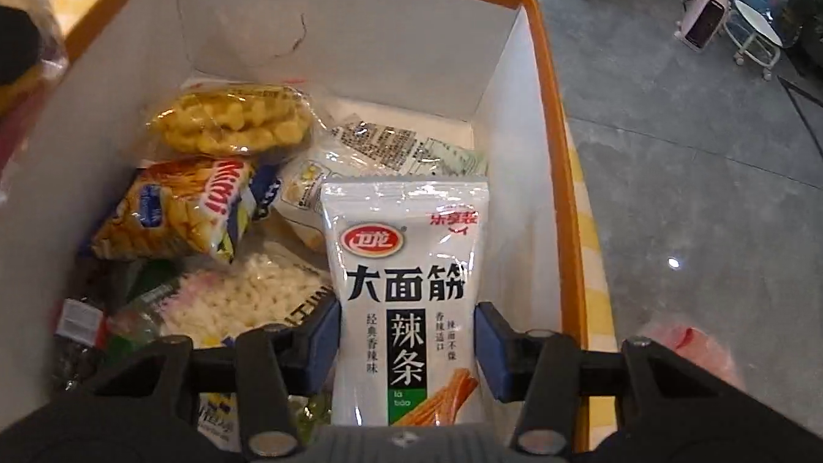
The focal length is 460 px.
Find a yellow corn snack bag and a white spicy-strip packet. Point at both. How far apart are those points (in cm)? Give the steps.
Yellow corn snack bag: at (193, 205), depth ≈ 18.2 cm
White spicy-strip packet: at (403, 241), depth ≈ 12.4 cm
Offset across the image ≈ 9.2 cm
Depth offset = 18.2 - 12.4 = 5.8 cm
Straight-line distance = sqrt(offset across the image^2 + depth offset^2) = sqrt(9.2^2 + 5.8^2) = 10.9 cm
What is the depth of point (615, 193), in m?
0.882
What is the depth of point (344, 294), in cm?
12.3
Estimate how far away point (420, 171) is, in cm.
23.1
